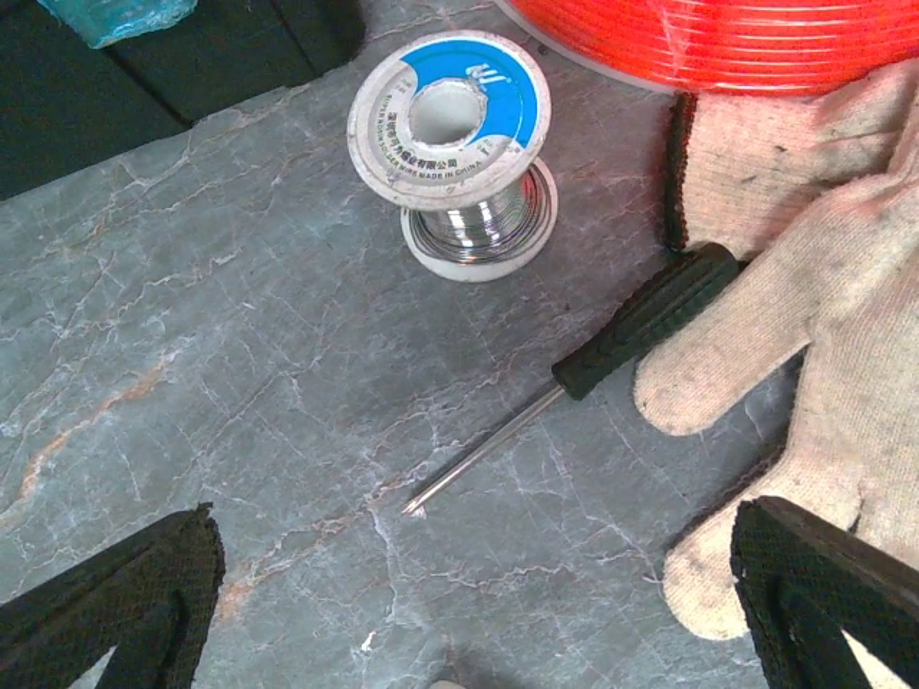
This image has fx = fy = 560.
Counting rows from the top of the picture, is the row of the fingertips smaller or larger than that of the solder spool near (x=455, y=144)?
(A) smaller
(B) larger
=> B
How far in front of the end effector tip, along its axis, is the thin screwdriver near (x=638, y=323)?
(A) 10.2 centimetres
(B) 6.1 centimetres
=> A
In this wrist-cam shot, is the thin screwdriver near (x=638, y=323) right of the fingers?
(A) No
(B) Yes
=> B
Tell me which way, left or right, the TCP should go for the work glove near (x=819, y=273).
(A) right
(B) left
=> A
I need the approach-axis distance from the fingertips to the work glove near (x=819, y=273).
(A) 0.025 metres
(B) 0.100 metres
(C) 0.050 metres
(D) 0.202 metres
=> B
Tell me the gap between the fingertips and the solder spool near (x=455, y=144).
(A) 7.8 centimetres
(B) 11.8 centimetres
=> B
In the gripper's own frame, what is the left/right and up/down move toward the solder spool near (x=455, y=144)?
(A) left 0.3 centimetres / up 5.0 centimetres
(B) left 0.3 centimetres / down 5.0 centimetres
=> A
